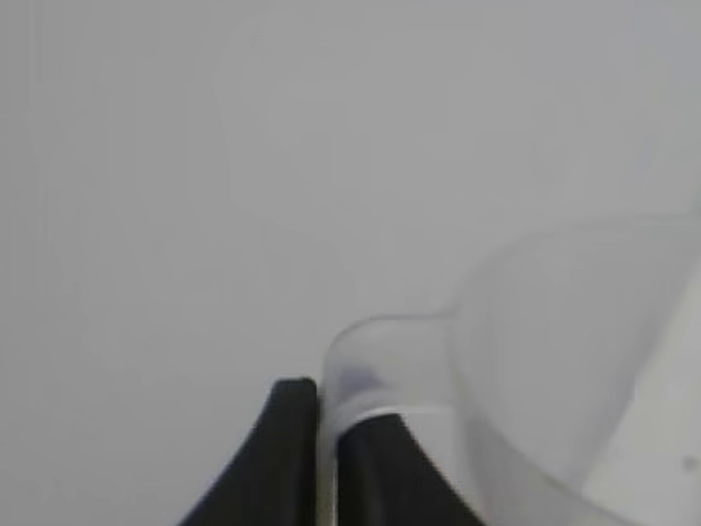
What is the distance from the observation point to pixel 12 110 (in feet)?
1.222

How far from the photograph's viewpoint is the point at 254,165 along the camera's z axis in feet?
1.263

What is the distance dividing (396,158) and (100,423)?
18.0 cm

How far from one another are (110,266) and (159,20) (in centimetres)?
11.2

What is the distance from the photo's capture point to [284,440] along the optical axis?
0.100 m

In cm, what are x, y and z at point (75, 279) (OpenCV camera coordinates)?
(-11.9, 0.7, 36.9)

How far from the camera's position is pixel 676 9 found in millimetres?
444

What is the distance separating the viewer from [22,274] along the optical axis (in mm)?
367

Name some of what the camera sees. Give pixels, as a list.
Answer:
- frosted plastic rice scoop (648,417)

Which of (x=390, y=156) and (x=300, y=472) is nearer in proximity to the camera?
(x=300, y=472)

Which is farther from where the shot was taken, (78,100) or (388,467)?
(78,100)

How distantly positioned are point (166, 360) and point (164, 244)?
0.052m

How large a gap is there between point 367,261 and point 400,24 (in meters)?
0.112

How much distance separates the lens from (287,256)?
0.384m

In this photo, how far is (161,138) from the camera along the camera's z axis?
379 millimetres

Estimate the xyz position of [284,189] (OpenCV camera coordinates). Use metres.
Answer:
(-0.030, -0.033, 0.385)

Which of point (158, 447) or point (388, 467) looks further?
point (158, 447)

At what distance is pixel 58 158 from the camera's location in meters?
0.372
